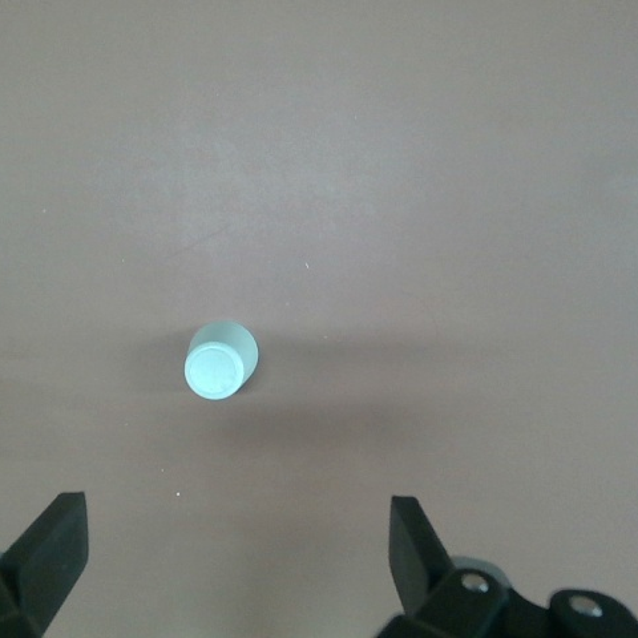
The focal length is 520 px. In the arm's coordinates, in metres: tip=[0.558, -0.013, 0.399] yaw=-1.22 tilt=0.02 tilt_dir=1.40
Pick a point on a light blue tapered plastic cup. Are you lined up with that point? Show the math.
Light blue tapered plastic cup: at (223, 348)
Spot straight below the gripper: (272, 337)
Offset right in the image ≈ -0.043 m
Offset up in the image ≈ 0.002 m
Image right, in the arm's axes = (cos(yaw), sin(yaw)) = (cos(-1.22), sin(-1.22)) = (0.344, -0.939)
Image up, in the arm's axes = (-sin(yaw), cos(yaw)) = (0.939, 0.344)
Move = offset right × image right + offset up × image up = -0.043 × (0.344, -0.939) + 0.002 × (0.939, 0.344) = (-0.013, 0.041) m
New position = tip + move = (0.558, -0.013) + (-0.013, 0.041) = (0.545, 0.028) m
Distance to move = √((-0.013)² + 0.041²) = 0.043 m
Lined up (within 0.02 m)? 0.043 ≥ 0.02, so no
